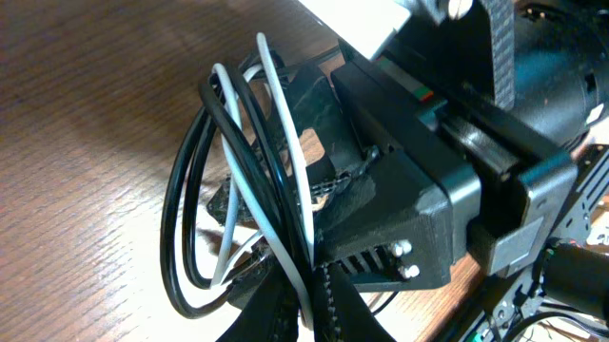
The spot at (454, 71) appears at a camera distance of 95 millimeters.
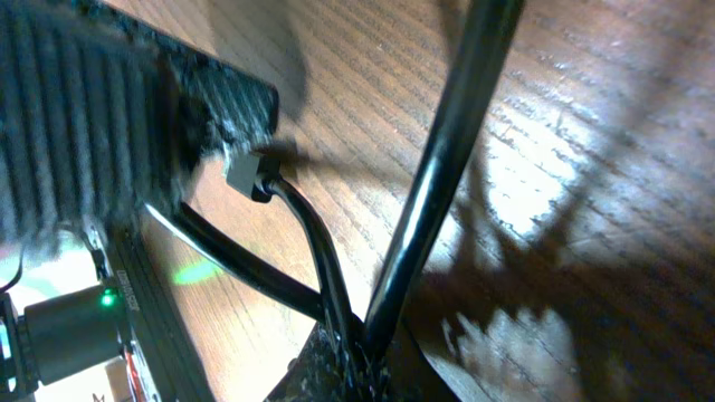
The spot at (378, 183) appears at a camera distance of 89 millimeters.
